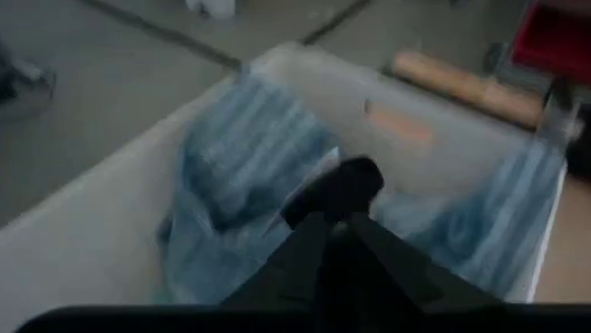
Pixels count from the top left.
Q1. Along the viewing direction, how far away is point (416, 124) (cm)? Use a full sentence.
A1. Looking through the camera, point (416, 124) is about 36.7cm away.

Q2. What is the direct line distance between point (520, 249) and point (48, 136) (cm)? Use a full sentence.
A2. Point (520, 249) and point (48, 136) are 181.9cm apart.

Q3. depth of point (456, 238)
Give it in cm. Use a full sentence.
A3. Relative to the camera, point (456, 238) sits at a depth of 26.5cm.

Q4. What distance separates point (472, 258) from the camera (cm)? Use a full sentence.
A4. From the lens, point (472, 258) is about 24.6cm away.

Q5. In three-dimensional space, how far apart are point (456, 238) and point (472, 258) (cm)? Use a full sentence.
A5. The 3D distance between point (456, 238) and point (472, 258) comes to 2.2cm.

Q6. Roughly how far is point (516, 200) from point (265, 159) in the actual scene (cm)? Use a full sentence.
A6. The actual distance between point (516, 200) and point (265, 159) is close to 19.6cm.

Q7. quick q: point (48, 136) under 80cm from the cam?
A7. no

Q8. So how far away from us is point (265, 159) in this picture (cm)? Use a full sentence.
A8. The scene depth at point (265, 159) is 31.6cm.

